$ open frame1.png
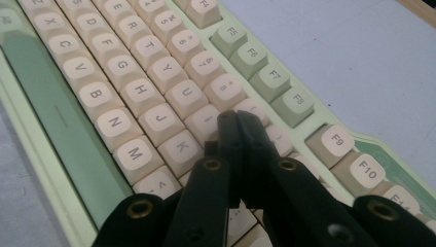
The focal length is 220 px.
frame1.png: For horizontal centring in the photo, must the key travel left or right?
right
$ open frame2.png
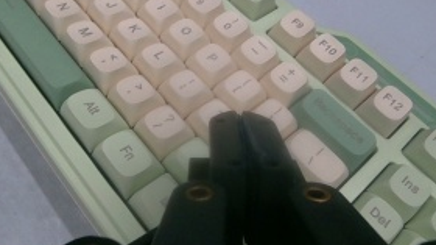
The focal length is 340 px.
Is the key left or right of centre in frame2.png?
left
